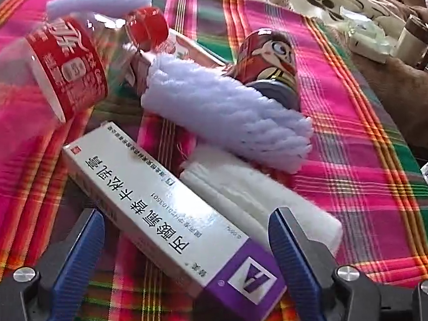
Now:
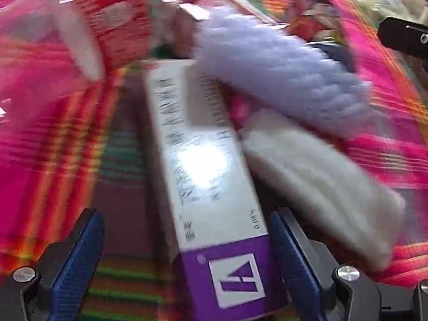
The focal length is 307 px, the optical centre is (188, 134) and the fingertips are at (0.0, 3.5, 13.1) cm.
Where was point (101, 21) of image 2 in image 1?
[62, 75]
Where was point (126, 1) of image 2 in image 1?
[81, 57]
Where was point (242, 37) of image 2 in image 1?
[183, 79]
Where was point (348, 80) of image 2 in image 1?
[284, 115]
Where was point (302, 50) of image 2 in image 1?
[238, 90]
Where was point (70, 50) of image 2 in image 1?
[44, 94]
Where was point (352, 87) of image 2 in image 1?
[289, 122]
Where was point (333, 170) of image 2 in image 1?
[265, 196]
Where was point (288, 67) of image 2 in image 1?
[223, 104]
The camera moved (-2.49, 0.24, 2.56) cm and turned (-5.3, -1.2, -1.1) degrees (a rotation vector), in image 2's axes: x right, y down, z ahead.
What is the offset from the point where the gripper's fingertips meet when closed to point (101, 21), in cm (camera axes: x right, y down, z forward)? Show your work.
Same point in image 1: (62, 75)
Lens distortion: too large to triangulate
Depth by eye: about 12.2 cm
Right of the camera: about -3.7 cm
Down from the camera: about -4.9 cm
From the fingertips = (right, down, depth) - fingertips = (-3.7, -4.9, 12.2) - (0.0, 3.5, 13.1) = (-3.7, -8.4, -0.9) cm
Between the fingers? no
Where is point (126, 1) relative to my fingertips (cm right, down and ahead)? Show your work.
Same point in image 1: (81, 57)
Lens distortion: too large to triangulate
Depth by eye: about 12.6 cm
Right of the camera: about -2.8 cm
Down from the camera: about -5.9 cm
From the fingertips = (right, down, depth) - fingertips = (-2.8, -5.9, 12.6) - (0.0, 3.5, 13.1) = (-2.8, -9.4, -0.5) cm
Between the fingers? no
